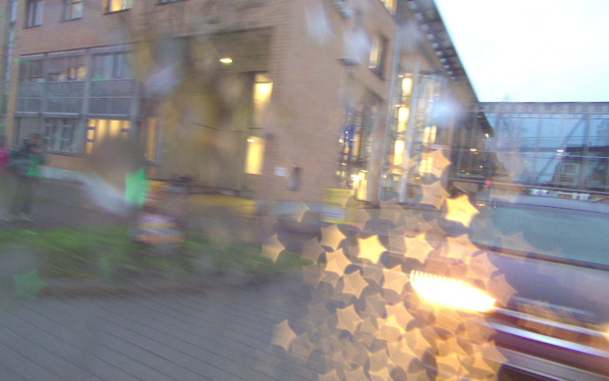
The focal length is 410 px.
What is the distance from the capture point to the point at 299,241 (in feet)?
31.4

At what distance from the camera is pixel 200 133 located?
20403 mm

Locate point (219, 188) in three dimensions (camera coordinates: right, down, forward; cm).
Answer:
(-452, -13, 2151)

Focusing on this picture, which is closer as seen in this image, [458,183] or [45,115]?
[45,115]

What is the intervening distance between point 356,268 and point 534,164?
132 feet

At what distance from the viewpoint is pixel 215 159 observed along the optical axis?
70.8 feet

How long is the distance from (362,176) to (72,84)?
2253 centimetres

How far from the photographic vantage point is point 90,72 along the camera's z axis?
19611 millimetres

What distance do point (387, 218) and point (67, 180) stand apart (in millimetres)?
15971

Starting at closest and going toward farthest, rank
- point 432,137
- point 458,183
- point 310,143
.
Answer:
point 310,143 < point 432,137 < point 458,183

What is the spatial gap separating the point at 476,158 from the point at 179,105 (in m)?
34.1

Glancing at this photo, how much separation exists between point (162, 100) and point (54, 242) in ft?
10.9

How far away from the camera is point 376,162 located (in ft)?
79.4

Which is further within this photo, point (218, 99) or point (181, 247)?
point (218, 99)

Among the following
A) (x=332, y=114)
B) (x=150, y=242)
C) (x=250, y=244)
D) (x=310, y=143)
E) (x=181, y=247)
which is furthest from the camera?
(x=332, y=114)

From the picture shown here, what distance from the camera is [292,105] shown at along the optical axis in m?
15.0

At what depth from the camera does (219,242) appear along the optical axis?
26.3ft

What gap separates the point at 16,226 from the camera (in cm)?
769

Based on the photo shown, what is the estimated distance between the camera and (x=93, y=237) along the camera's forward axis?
7.09 metres

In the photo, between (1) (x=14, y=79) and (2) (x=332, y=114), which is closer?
(2) (x=332, y=114)

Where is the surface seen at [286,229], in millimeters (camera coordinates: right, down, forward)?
(-507, 1038, 11320)

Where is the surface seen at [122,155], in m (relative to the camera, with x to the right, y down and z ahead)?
(-8.54, -1.61, 18.75)

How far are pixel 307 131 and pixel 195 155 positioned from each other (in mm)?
6967
